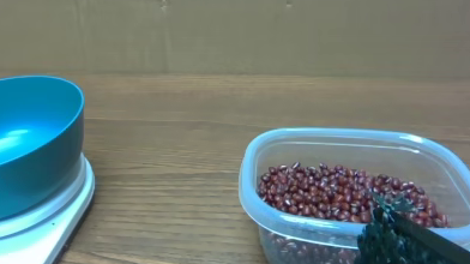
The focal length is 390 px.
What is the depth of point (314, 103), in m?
0.529
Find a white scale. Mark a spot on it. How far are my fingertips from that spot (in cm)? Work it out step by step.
Where the fingertips would meet: pixel (177, 226), depth ≈ 9.5 cm
White scale: pixel (30, 235), depth ≈ 31.6 cm
Ahead = object depth − fingertip depth = 31.6 − 9.5 = 22.1 cm
Right of the fingertips ≈ -12.0 cm
Down from the fingertips ≈ 9.0 cm
Total distance = √(ahead² + right² + down²) = √(22.1² + (-12.0)² + 9.0²) = 26.7 cm
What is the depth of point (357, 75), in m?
0.592
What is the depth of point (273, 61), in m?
0.614
